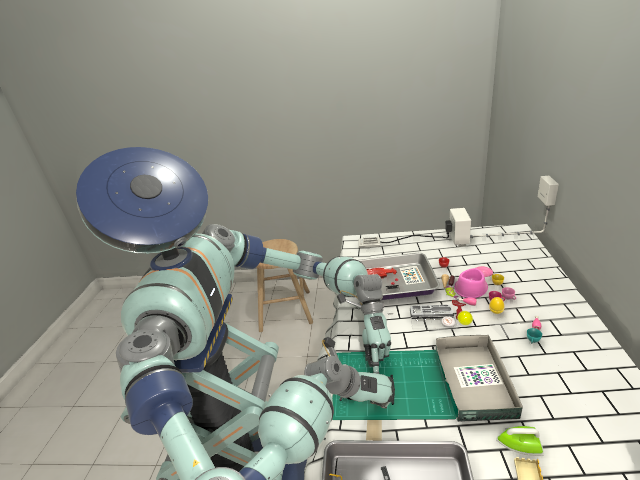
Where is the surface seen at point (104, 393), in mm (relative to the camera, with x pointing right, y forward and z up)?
(-1156, 2128, -823)

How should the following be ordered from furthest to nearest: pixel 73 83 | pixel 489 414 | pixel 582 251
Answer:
1. pixel 73 83
2. pixel 582 251
3. pixel 489 414

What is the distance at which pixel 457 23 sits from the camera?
1956mm

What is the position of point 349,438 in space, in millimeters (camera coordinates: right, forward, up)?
(69, 933, -466)

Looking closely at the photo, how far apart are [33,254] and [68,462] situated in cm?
129.1

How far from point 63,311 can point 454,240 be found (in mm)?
2543

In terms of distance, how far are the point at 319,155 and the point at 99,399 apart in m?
1.80

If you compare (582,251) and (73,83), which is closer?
(582,251)

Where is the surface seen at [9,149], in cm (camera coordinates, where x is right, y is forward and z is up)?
(-182.7, 233.5, 53.3)

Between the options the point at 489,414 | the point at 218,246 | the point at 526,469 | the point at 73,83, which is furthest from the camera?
the point at 73,83

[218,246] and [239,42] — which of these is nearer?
[218,246]

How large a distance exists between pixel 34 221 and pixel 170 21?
1.49m

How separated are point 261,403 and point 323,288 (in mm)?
1632

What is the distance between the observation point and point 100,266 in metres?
2.92

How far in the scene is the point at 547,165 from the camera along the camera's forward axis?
59.75 inches

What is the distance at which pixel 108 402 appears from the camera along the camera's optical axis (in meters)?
2.07

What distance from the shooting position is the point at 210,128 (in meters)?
2.33

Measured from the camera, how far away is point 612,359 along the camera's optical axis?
40.57 inches

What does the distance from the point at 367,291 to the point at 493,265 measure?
592 mm

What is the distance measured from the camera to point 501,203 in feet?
6.83

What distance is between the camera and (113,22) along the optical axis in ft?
6.82

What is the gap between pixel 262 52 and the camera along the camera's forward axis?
2095 mm
